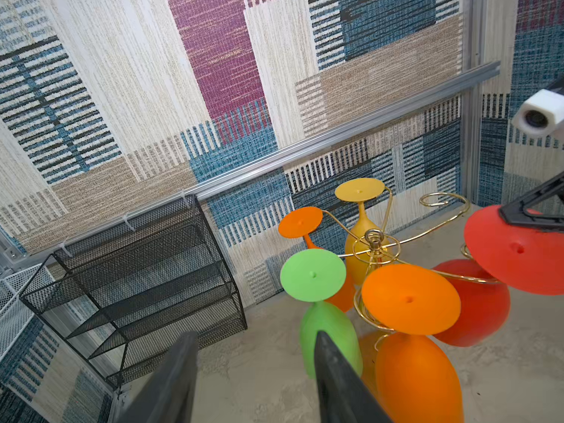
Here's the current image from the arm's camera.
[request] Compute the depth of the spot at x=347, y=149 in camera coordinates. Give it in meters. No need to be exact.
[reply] 0.71 m
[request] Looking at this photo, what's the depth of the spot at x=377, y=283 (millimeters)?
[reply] 262 mm
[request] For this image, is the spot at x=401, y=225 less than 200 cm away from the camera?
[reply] yes
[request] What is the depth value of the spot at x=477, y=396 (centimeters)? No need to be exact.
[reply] 47 cm
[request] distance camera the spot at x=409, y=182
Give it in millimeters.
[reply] 824 mm
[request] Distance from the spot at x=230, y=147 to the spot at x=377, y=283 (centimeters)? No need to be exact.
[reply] 44 cm
